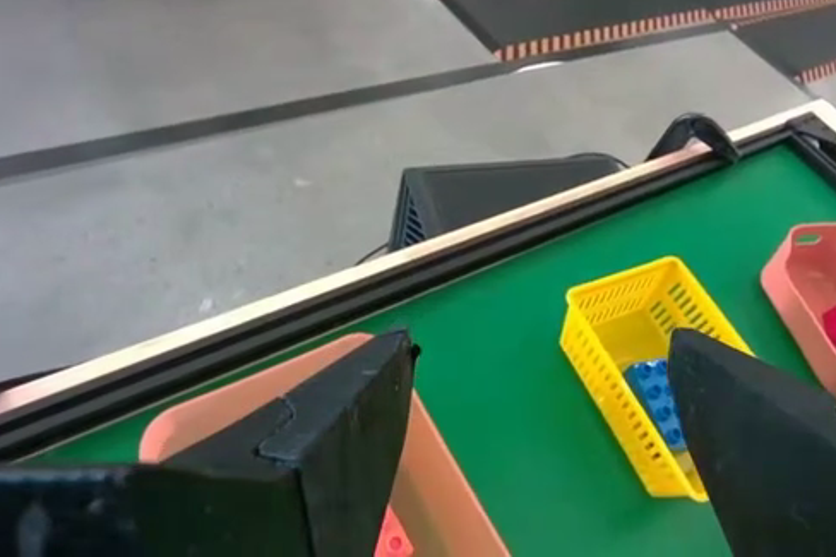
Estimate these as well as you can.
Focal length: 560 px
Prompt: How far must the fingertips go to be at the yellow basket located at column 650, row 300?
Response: 37.5 cm.

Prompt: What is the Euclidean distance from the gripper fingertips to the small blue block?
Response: 32.1 cm.

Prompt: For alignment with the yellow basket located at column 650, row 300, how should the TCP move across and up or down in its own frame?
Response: Right 12.0 cm, down 14.0 cm.

